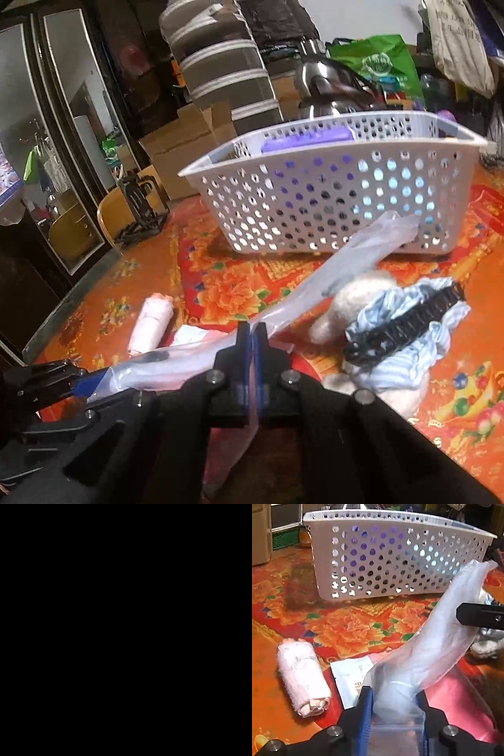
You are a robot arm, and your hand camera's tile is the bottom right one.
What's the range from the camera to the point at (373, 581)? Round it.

27 cm

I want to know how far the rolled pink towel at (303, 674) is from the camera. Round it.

15 cm

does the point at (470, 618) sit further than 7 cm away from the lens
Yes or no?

yes

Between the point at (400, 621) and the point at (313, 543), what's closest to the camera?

the point at (313, 543)

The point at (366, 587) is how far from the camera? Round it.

28 cm

